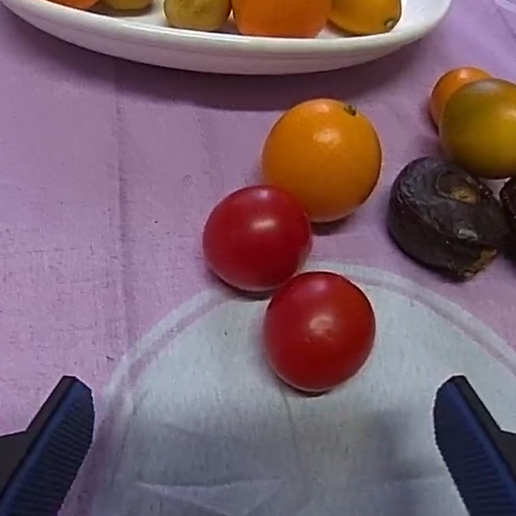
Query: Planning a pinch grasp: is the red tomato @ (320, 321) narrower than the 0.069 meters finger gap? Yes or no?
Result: Yes.
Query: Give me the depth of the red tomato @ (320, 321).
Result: About 0.130 meters.
